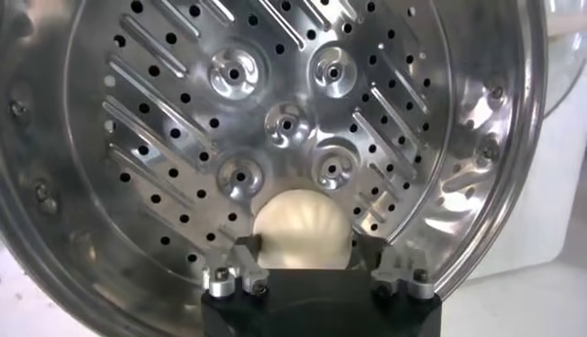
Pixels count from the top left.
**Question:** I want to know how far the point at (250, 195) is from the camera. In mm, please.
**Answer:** It's about 225 millimetres away.

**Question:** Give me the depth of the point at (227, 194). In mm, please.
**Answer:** About 221 millimetres.

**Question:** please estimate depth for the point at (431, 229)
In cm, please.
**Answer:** Its depth is about 24.2 centimetres.

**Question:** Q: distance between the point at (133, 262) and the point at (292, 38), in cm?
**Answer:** That's roughly 18.5 centimetres.

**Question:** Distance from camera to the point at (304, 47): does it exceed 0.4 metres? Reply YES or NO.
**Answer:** NO

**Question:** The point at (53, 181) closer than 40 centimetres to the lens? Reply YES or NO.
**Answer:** YES

